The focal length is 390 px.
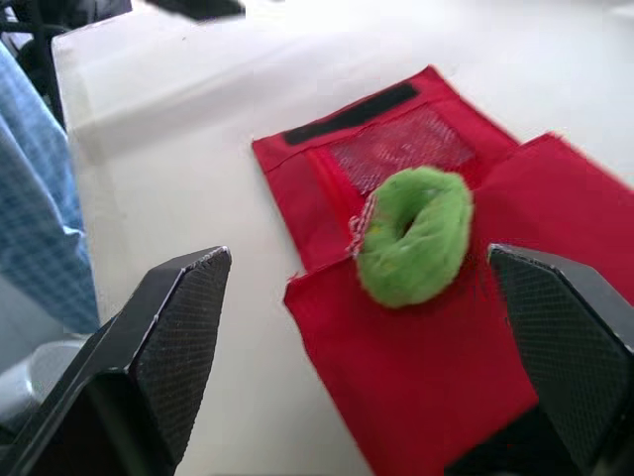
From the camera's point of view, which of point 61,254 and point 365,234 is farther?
point 61,254

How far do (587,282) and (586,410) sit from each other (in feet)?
0.07

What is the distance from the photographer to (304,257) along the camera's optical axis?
0.23 m

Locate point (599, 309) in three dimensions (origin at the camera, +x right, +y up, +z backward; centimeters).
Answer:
(4.8, -1.2, -6.4)

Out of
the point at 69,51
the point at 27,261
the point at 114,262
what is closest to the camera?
the point at 114,262

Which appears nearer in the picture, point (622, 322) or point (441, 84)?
point (622, 322)

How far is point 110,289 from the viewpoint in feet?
0.86

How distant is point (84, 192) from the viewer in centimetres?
33.6

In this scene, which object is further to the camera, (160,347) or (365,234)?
(365,234)

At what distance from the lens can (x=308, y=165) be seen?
284 millimetres

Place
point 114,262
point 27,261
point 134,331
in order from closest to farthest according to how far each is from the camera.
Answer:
point 134,331 → point 114,262 → point 27,261

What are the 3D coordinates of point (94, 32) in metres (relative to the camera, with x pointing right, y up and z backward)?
(-0.319, 0.293, -0.542)

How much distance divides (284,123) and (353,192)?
113 mm

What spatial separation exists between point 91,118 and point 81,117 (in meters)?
0.01

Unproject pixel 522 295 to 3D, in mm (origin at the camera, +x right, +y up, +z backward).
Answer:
(46, -13, -86)

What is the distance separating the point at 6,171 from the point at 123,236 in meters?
0.54

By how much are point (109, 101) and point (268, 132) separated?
21.5cm

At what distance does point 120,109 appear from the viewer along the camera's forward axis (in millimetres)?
404

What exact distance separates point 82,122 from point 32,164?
1.592 ft

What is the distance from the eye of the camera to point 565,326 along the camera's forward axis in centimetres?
7.1

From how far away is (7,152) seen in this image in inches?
25.53

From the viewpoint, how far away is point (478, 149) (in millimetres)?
263

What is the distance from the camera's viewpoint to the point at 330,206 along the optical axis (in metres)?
0.25
